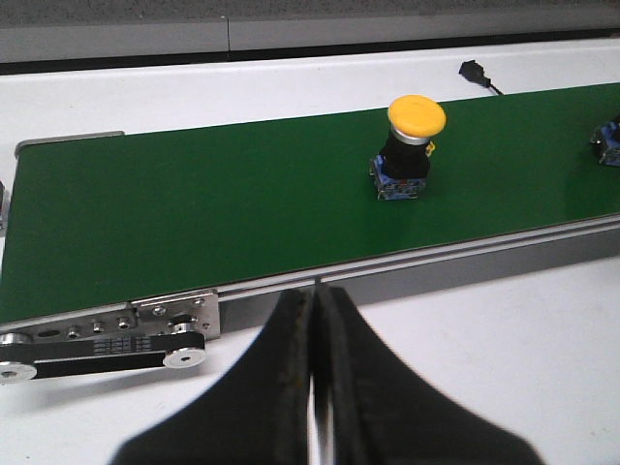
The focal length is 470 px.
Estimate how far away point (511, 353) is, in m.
0.365
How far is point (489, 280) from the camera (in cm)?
40.3
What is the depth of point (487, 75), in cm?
58.8
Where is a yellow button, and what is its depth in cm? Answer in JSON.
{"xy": [417, 115], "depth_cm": 30.4}
